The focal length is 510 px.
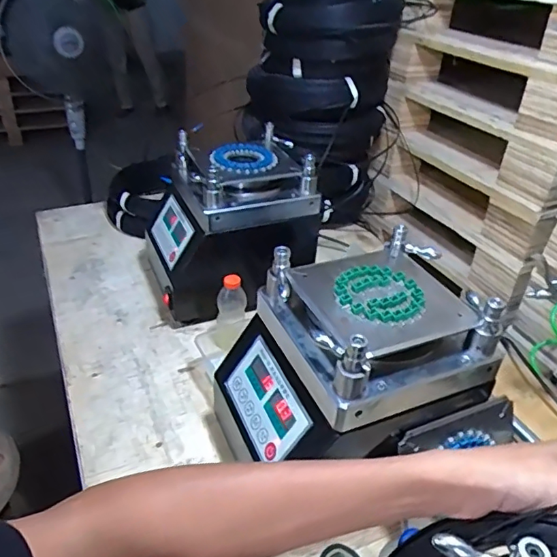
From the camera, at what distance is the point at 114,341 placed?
2.964 ft

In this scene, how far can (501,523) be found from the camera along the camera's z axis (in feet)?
1.145

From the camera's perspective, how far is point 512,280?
1082 mm

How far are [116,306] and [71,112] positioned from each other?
1.414 meters

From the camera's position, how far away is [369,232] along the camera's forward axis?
1310 mm

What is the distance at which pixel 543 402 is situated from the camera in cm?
84.3

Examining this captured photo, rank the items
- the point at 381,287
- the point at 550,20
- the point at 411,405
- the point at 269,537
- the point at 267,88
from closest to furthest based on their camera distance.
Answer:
the point at 269,537 < the point at 411,405 < the point at 381,287 < the point at 550,20 < the point at 267,88

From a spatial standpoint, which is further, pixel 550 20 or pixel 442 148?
pixel 442 148

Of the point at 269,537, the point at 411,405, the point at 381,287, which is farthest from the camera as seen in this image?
the point at 381,287

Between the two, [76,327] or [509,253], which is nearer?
[76,327]

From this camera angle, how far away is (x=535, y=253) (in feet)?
3.333

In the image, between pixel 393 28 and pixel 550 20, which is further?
pixel 393 28

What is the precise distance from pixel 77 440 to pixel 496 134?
3.103ft

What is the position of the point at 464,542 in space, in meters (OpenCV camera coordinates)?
(0.129, 0.183, 0.355)

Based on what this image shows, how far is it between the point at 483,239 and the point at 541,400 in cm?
41.1

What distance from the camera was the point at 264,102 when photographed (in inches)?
48.11

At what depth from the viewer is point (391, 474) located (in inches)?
13.74

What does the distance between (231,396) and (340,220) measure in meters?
0.745

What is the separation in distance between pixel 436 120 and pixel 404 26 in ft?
0.853

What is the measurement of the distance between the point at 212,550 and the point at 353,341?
0.224m

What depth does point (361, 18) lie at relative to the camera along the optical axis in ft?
3.450

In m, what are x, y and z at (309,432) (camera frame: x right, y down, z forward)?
(0.033, 0.165, 0.548)

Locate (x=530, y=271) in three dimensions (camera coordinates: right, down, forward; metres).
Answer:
(0.505, -0.014, 1.023)
